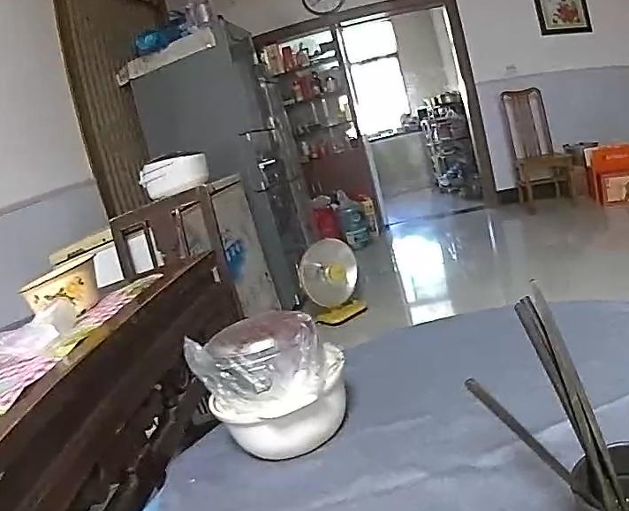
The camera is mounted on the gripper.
The camera depth at the spot at [96, 461] is 60 centimetres.
The real-world distance between the spot at [96, 461] and the spot at [155, 127] is approximately 273 centimetres.
From the camera's viewpoint, the farther of the spot at [287, 293] and the spot at [531, 31] is the spot at [531, 31].
The 3D distance between the spot at [23, 41] and the spot at [276, 369] comes to 234 centimetres.
